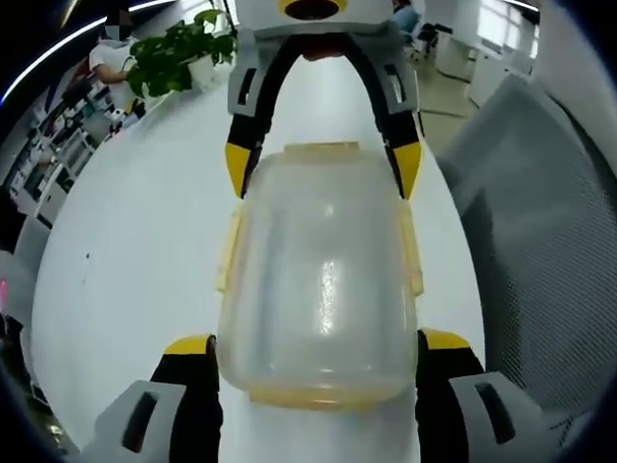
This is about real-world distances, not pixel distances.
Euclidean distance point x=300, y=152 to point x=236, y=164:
97 mm
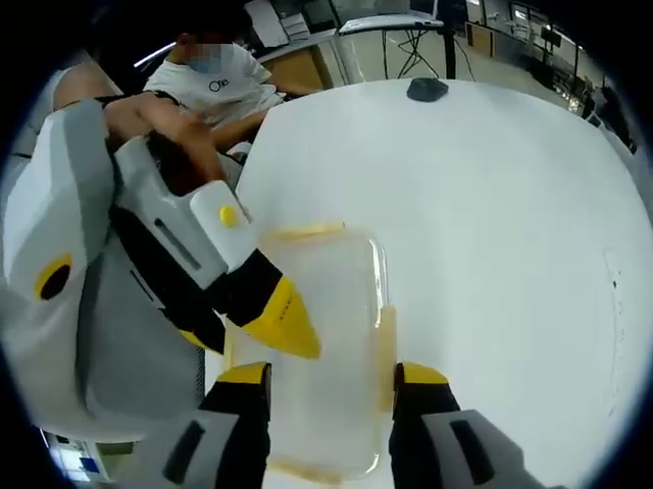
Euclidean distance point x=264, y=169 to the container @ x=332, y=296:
235 mm
